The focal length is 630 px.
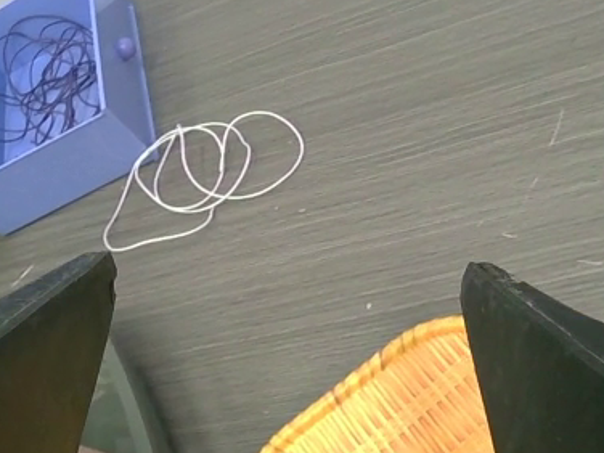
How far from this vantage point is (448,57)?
0.460 metres

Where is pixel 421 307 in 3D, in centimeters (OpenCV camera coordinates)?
(7.2, 4.9, 38.3)

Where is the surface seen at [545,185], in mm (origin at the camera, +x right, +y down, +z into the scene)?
(150, -25, 387)

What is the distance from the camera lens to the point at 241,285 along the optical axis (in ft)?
1.447

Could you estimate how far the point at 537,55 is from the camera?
1.416 ft

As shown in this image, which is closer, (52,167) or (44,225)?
(52,167)

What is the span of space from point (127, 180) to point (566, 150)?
0.344m

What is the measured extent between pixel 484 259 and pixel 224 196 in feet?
0.653

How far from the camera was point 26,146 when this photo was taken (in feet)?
1.966

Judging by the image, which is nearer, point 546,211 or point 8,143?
point 546,211

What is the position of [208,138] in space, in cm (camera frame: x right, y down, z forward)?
(-7.8, -7.3, 51.9)

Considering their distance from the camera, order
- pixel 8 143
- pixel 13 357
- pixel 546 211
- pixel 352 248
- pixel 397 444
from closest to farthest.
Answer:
pixel 13 357, pixel 397 444, pixel 546 211, pixel 352 248, pixel 8 143

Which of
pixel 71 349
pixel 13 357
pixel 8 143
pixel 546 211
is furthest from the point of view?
pixel 8 143

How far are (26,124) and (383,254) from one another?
15.91 inches

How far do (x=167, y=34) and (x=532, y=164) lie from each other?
0.377 meters

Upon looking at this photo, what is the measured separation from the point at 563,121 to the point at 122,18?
1.364 ft

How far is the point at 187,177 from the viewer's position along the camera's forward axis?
0.507m

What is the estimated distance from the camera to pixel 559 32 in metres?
0.433

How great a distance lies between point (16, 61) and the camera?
663 millimetres

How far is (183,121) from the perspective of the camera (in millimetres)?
540

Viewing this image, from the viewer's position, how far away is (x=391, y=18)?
501 mm

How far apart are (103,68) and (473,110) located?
29.0 cm

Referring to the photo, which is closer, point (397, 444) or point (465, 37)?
point (397, 444)
